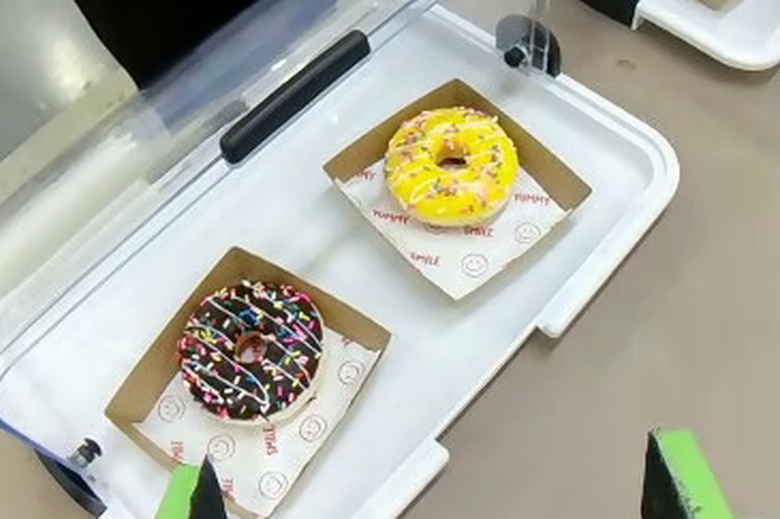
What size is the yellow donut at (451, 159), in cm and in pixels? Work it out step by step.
Real size: about 9.2 cm
Opposite edges: (385, 166), (518, 166)
Apparent size = 518 - 385 = 133 px
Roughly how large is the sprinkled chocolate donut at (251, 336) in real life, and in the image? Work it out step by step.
Real size: about 8.7 cm
Opposite edges: (241, 418), (258, 283)
Apparent size = sqrt((258 - 241)^2 + (418 - 283)^2) = 136 px
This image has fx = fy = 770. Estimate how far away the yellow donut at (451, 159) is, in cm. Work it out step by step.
Depth = focal length * real size / apparent size = 770 * 9.2 / 133 = 53.3 cm
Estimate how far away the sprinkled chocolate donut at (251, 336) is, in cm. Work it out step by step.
Depth = focal length * real size / apparent size = 770 * 8.7 / 136 = 49.3 cm
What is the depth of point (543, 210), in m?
0.543
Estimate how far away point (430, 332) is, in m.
0.502
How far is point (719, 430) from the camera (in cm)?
46.2
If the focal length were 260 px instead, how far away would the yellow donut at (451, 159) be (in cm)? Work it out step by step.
Depth = focal length * real size / apparent size = 260 * 9.2 / 133 = 18.0 cm
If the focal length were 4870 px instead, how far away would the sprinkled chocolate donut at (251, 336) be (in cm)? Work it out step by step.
Depth = focal length * real size / apparent size = 4870 * 8.7 / 136 = 311.5 cm
